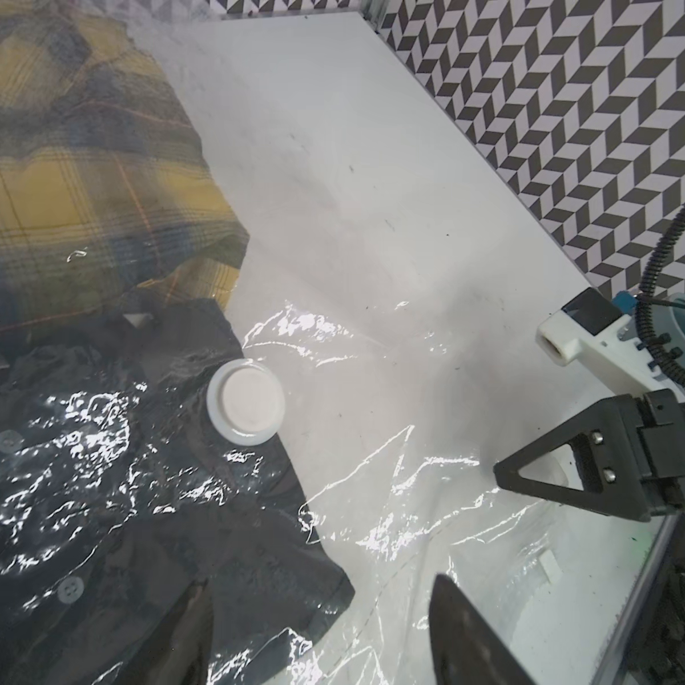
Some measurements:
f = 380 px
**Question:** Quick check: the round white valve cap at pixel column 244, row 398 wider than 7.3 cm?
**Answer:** No.

